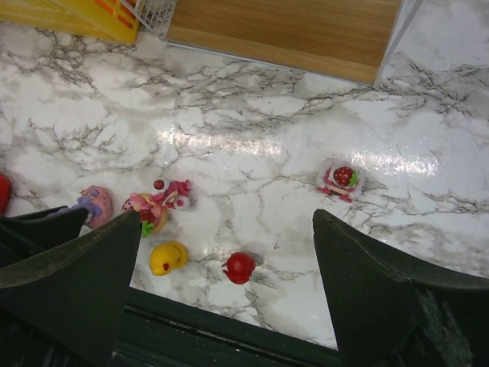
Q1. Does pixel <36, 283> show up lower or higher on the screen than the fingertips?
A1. lower

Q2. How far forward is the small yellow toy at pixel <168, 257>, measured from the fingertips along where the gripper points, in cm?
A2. ~9.8 centimetres

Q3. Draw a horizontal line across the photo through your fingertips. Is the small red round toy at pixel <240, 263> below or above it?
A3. below

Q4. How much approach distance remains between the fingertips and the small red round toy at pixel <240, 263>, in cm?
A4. ~8.1 centimetres

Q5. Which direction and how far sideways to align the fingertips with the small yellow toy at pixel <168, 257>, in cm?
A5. 8.1 centimetres to the left

